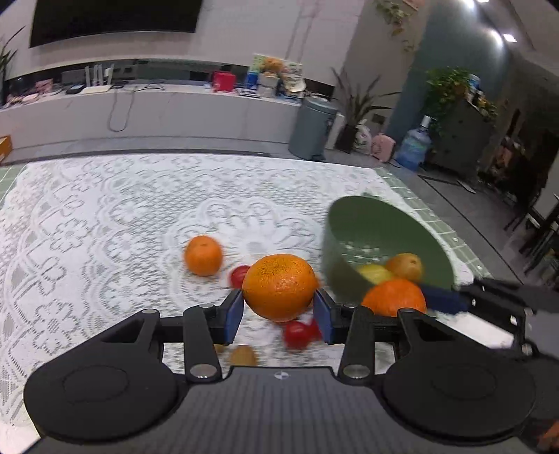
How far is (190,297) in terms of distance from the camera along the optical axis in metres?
0.268

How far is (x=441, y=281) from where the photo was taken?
1.005 ft

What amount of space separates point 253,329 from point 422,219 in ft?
1.684

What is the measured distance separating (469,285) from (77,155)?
1733mm

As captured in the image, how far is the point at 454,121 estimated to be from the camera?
7.338 ft

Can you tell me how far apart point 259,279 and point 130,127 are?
1673mm

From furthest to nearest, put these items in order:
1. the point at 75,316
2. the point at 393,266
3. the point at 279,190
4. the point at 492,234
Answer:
the point at 492,234, the point at 279,190, the point at 393,266, the point at 75,316

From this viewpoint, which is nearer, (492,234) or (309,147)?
(309,147)

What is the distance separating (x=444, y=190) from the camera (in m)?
2.289

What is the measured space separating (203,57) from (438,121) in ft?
7.634

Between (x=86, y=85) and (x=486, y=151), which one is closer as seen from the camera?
(x=86, y=85)

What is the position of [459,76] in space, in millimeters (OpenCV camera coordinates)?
(1921, -1680, 1914)

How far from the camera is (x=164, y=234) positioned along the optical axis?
32.7 cm

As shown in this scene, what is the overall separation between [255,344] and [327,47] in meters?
2.143

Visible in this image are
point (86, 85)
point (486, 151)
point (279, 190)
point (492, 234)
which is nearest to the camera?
point (279, 190)

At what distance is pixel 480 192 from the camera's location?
2.997 metres

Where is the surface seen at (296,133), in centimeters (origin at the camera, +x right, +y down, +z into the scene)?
(10.8, -67.8, 169.9)

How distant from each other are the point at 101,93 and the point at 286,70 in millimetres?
1283

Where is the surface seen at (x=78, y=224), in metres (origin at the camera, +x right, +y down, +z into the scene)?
(-0.288, -0.012, 0.289)

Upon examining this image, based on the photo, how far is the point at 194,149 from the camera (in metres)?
1.456

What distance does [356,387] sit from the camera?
0.055 metres

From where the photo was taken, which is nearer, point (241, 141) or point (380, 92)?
point (241, 141)

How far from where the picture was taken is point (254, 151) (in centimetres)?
163.5
